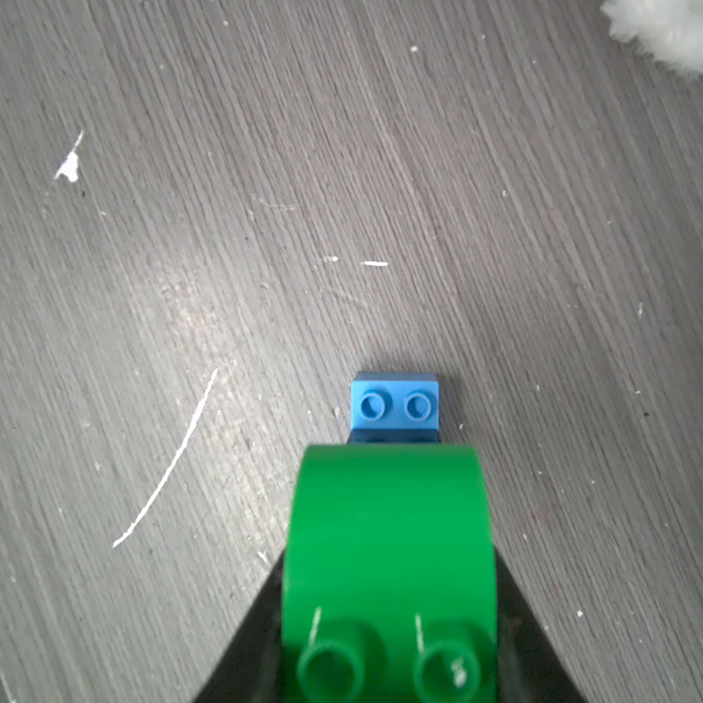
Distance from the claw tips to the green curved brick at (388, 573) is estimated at 3 centimeters.
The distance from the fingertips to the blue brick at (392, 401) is 7 centimeters.
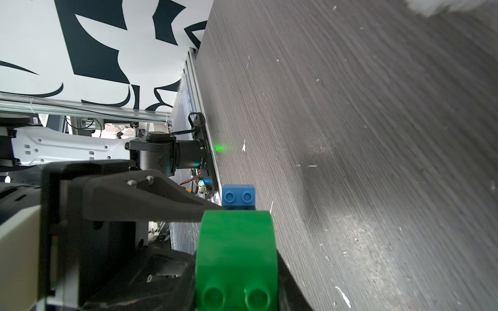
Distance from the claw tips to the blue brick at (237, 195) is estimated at 7 centimeters.
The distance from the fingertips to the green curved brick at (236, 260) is 3 centimeters.
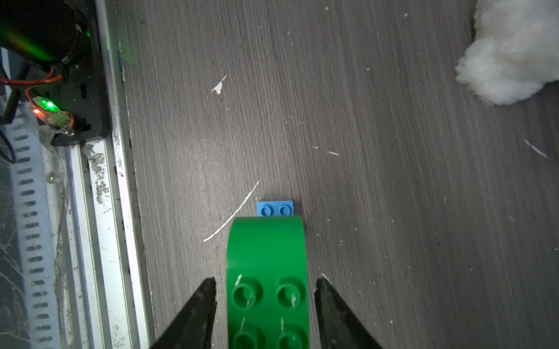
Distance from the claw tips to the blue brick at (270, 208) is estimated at 8 centimeters.
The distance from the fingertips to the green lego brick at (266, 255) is 3 centimeters.
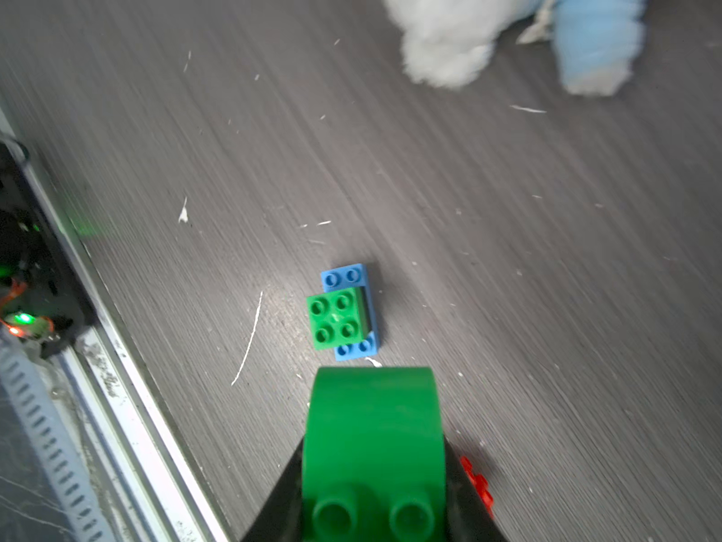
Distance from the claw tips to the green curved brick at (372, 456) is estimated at 3 centimeters.
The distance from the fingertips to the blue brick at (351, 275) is 14 centimeters.
